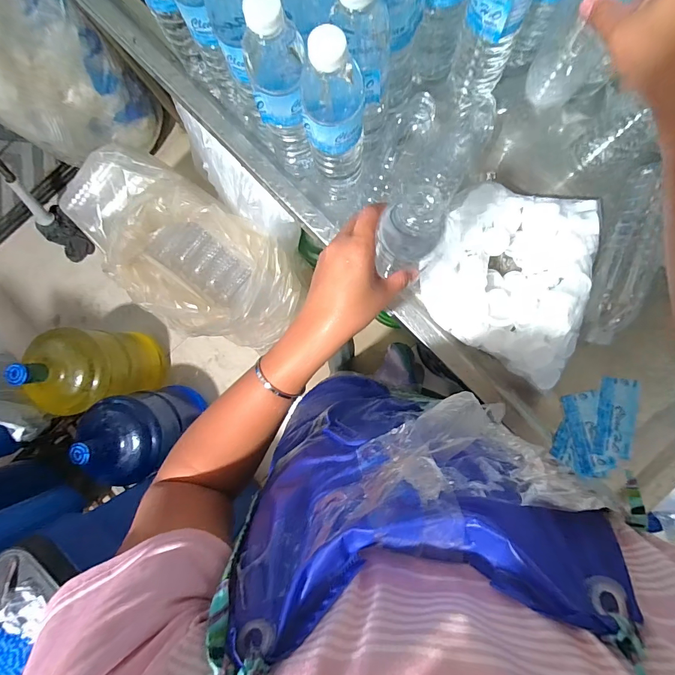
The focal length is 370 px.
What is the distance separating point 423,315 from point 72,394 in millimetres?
1075

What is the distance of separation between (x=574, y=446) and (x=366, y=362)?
0.85m

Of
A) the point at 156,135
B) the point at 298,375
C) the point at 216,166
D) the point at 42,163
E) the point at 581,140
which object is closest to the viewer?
the point at 298,375

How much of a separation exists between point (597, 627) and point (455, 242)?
0.37 metres

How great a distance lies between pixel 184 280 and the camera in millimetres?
1142

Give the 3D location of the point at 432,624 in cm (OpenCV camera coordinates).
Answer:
(4.3, 12.7, 15.9)

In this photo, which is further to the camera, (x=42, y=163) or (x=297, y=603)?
(x=42, y=163)

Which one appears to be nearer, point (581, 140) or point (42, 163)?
point (581, 140)

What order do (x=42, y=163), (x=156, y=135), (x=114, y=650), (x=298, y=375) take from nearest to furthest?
(x=114, y=650) → (x=298, y=375) → (x=156, y=135) → (x=42, y=163)

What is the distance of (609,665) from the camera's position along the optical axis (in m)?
0.15

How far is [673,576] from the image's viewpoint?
6.99 inches

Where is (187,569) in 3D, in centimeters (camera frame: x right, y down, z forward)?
(-8.8, 13.8, 21.7)

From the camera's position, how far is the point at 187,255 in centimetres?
119.6

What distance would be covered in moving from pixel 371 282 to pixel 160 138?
4.806ft

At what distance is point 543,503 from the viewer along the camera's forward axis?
0.678ft

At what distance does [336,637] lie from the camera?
15.9 cm

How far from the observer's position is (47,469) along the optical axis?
54.14 inches

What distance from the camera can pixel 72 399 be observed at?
1084 millimetres

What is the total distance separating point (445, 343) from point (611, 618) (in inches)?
13.04

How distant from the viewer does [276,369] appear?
33.0 cm

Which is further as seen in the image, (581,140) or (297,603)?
(581,140)

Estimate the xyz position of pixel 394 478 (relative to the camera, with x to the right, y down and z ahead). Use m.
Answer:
(0.034, 0.083, 0.212)

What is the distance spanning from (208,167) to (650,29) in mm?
851
